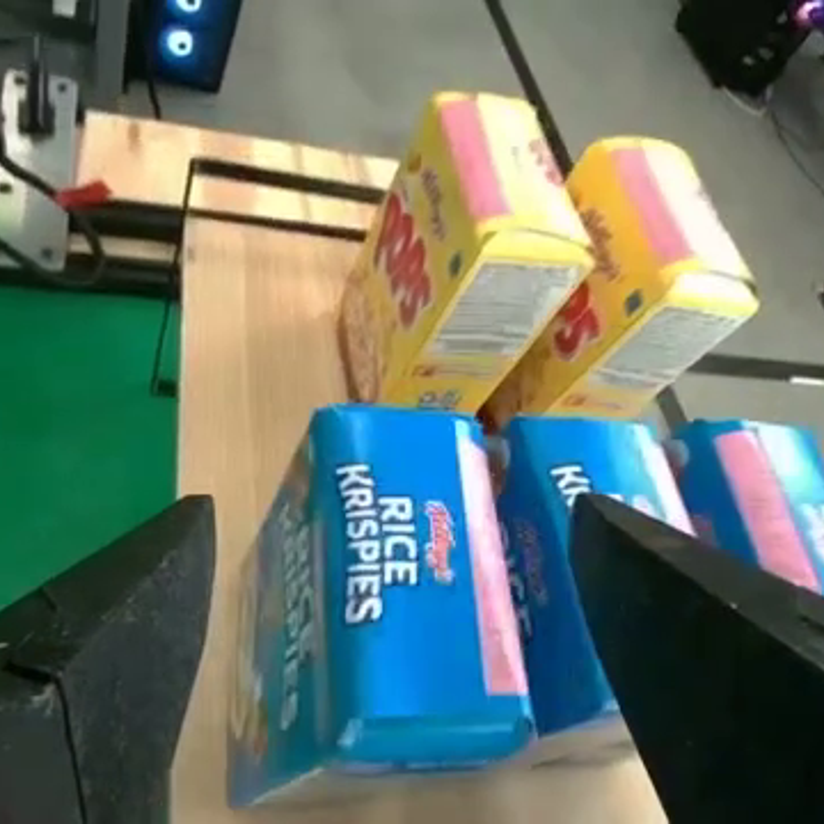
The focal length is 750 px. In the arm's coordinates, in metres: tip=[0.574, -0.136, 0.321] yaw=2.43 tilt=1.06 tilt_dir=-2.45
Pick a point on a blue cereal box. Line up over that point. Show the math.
Blue cereal box: pixel (378, 655)
Where the gripper would land: (318, 655)
Offset right in the image ≈ 0.009 m
Offset up in the image ≈ -0.003 m
Image right, in the arm's axes = (cos(yaw), sin(yaw)) = (cos(2.43), sin(2.43)) = (-0.757, 0.653)
Image up, in the arm's axes = (-sin(yaw), cos(yaw)) = (-0.653, -0.757)
Move = offset right · image right + offset up · image up = 0.009 · (-0.757, 0.653) + (-0.003) · (-0.653, -0.757) = (-0.005, 0.008) m
Target = tip + move = (0.574, -0.136) + (-0.005, 0.008) = (0.569, -0.128) m
Distance to move = √((-0.005)² + 0.008²) = 0.009 m
Lined up already (within 0.02 m)? 0.009 < 0.02, so yes
